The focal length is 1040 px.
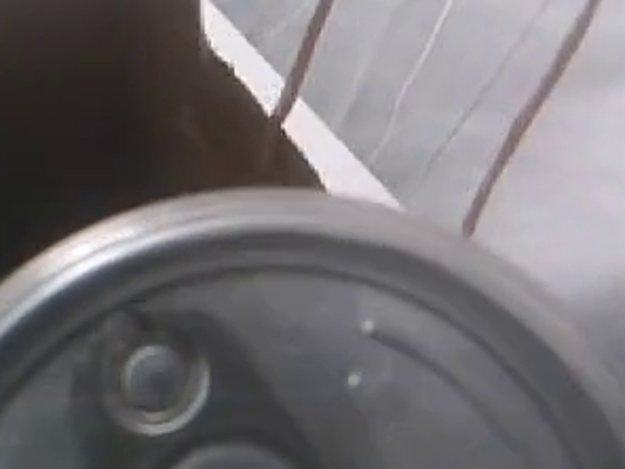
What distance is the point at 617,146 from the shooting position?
0.61 meters

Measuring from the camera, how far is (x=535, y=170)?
66.2 centimetres

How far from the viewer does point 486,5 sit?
63.1 cm

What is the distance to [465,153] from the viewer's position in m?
0.70

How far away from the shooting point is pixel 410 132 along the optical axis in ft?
2.38

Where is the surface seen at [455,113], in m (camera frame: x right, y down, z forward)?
(0.094, -0.081, 0.691)

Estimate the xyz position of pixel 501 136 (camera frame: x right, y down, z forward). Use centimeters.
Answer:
(12.1, -6.3, 67.1)

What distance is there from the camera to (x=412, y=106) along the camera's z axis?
71.4cm

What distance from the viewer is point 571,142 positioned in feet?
2.08

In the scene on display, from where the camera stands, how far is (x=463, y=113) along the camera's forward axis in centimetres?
68.5

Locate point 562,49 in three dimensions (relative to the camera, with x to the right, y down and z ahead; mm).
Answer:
(145, -107, 607)

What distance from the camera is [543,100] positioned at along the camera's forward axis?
633mm
